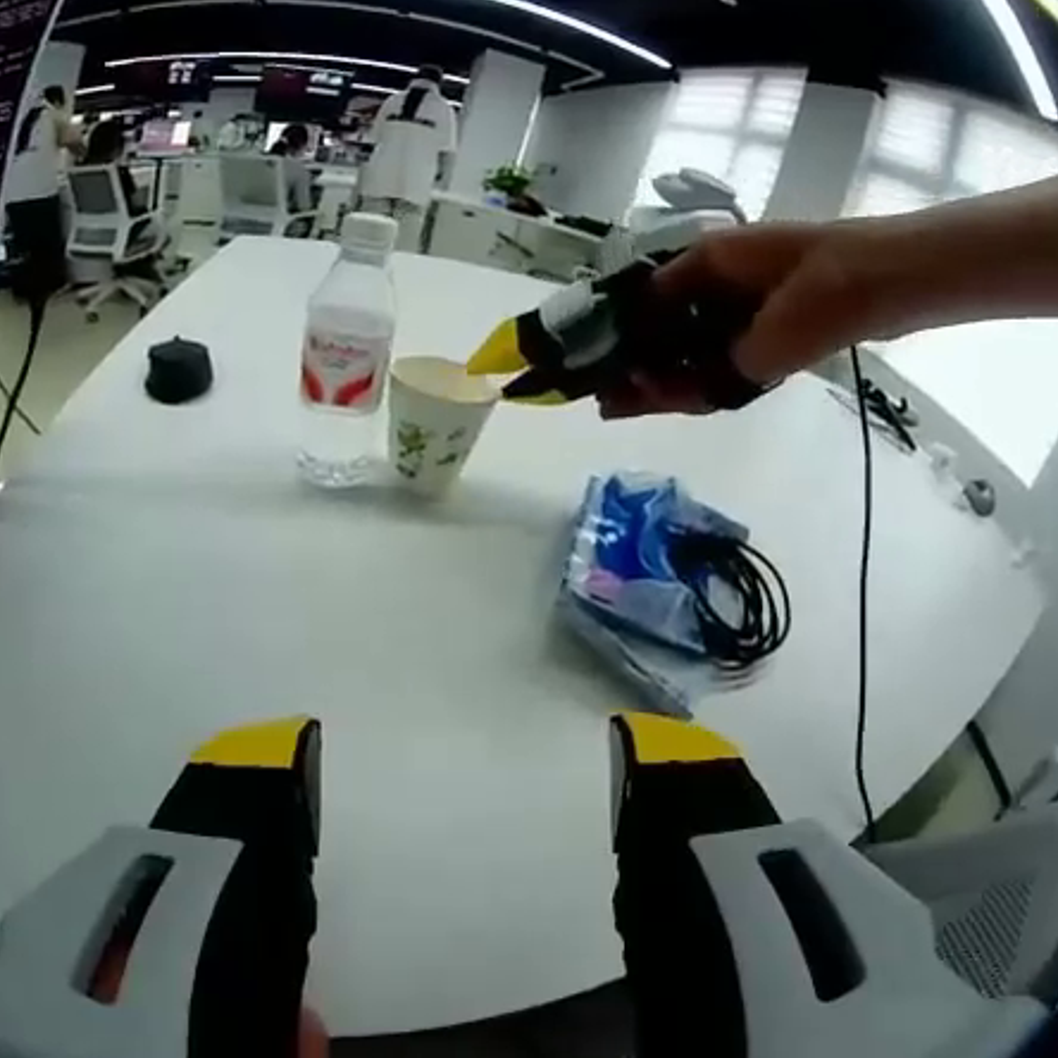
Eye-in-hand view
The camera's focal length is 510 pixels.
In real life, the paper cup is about 92 mm long.
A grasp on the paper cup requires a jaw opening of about 60 mm.
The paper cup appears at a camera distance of 304 mm.
